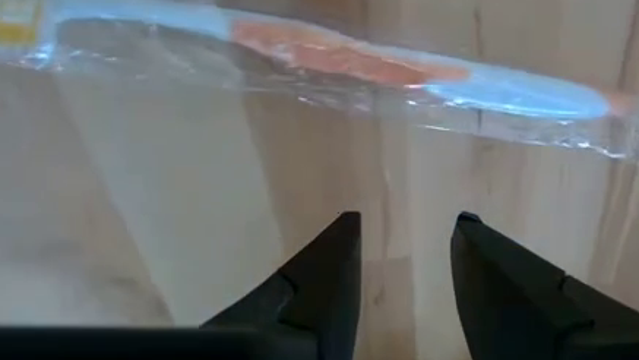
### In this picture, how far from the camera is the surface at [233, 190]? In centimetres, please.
Around 14.3 cm.

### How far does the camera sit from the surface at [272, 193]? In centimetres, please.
I'd say 14.6 cm.

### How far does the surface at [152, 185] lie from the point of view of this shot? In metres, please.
I'd estimate 0.139 m.

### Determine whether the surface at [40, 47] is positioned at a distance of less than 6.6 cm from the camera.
No.

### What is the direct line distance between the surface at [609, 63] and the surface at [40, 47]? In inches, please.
About 5.9 in.

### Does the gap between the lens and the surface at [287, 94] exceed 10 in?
No.

